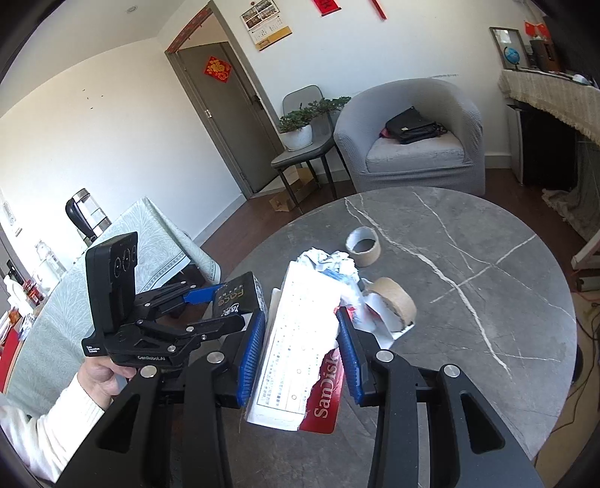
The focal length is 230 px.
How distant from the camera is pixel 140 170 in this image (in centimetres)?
154.8

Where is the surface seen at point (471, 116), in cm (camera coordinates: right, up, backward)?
(66.6, 52.9, -57.9)

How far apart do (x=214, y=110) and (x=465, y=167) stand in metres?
2.345

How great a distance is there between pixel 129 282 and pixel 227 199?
7.526 feet

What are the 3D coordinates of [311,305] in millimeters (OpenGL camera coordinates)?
(5, -24, -104)

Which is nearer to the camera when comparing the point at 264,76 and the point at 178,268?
the point at 178,268

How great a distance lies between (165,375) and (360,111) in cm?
133.0

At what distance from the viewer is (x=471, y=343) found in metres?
0.142

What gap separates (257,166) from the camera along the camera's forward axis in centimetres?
251.2

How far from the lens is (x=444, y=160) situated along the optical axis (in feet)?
2.549

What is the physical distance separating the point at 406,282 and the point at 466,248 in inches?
3.45

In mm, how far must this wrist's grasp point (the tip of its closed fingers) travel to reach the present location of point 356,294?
56

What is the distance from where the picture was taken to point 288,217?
167.7cm

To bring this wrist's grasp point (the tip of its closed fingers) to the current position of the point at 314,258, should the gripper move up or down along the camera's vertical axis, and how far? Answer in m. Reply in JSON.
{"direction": "up", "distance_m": 0.031}

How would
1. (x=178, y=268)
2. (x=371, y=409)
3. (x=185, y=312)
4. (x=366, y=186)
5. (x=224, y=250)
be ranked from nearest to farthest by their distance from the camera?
(x=371, y=409) < (x=178, y=268) < (x=366, y=186) < (x=185, y=312) < (x=224, y=250)

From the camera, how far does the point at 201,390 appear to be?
0.058 metres

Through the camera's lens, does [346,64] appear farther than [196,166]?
No

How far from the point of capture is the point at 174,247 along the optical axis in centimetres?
68.9

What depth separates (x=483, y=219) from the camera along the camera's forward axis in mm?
230

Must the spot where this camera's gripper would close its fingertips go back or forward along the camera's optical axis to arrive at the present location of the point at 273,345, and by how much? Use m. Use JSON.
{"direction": "back", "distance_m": 0.040}

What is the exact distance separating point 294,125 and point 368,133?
43.5 centimetres

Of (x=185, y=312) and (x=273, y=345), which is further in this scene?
(x=185, y=312)

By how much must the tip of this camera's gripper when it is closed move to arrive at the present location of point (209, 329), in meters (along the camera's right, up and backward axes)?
(-0.075, -0.025, -0.042)

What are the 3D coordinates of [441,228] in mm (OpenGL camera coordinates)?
(185, 32, -257)

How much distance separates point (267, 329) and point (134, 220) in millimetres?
721

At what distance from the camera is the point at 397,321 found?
172 mm

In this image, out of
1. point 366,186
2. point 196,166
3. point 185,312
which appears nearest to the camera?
point 366,186
